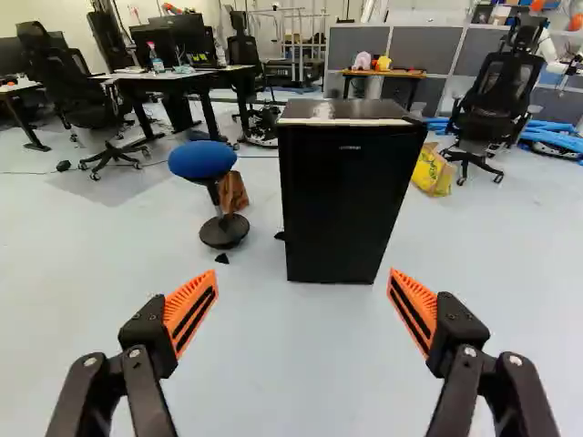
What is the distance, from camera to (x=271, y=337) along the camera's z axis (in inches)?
36.60

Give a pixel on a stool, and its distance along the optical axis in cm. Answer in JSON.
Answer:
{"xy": [203, 160], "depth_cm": 97.5}

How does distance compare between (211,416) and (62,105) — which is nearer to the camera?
(211,416)

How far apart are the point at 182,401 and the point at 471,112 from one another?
2.639 m

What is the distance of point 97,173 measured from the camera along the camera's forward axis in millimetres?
2125

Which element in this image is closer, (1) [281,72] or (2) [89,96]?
(2) [89,96]

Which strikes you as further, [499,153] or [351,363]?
[499,153]

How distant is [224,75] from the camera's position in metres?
1.885

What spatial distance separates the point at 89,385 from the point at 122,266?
147.3cm

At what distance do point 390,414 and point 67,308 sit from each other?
1.488 meters

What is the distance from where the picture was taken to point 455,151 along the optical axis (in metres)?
2.248

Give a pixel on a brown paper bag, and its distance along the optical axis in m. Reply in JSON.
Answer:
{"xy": [233, 192], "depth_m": 1.512}

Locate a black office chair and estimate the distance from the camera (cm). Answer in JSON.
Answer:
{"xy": [86, 106], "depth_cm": 179.7}

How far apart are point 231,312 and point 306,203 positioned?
627 mm

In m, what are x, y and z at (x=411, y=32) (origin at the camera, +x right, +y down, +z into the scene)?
(1.335, -2.346, 2.553)

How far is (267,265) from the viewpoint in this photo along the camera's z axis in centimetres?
122.6

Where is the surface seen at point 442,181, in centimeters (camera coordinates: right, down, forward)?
(112.4, -36.2, 171.3)

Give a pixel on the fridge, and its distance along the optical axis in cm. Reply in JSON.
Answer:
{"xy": [345, 201], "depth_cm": 80.4}

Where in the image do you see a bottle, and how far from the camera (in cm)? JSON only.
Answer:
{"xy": [156, 63], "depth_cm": 170.0}

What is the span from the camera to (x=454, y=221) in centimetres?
151.7

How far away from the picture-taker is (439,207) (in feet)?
5.395

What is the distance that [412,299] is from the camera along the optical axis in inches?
5.51
